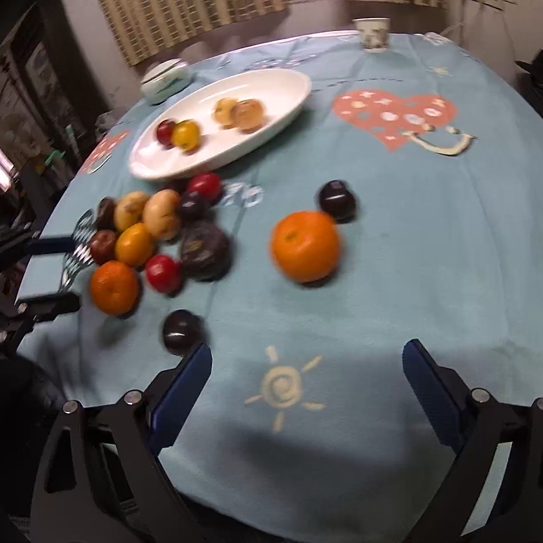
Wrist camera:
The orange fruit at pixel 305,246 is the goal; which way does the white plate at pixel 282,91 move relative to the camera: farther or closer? closer
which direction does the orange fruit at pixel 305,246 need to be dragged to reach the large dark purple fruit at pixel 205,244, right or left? left
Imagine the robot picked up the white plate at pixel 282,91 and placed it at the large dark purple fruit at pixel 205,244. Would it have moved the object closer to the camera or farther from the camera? closer
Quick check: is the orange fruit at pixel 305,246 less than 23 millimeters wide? No
